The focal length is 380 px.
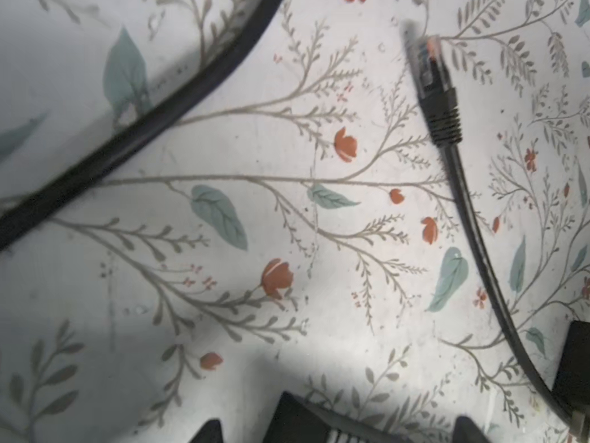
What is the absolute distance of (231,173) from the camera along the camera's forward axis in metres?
0.121

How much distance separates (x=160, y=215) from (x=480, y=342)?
6.29 inches

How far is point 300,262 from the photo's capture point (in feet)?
0.435

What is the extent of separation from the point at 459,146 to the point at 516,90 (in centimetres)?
6.3

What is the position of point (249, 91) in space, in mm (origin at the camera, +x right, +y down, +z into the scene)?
(-14, -39, 125)

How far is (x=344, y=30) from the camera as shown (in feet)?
0.472

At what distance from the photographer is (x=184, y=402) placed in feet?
0.372

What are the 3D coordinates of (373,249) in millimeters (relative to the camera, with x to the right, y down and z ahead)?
(32, 11, 149)

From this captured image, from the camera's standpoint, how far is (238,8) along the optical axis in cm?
12.4

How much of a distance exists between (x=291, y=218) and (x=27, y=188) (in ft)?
0.233

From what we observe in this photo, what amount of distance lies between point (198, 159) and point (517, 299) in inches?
7.21

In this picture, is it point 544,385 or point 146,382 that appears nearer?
point 146,382

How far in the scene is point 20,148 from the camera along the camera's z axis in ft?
0.317

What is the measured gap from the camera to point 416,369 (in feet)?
0.523

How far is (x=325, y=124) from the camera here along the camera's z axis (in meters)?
0.139

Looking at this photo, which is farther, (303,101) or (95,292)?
(303,101)

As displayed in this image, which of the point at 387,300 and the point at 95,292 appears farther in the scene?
the point at 387,300
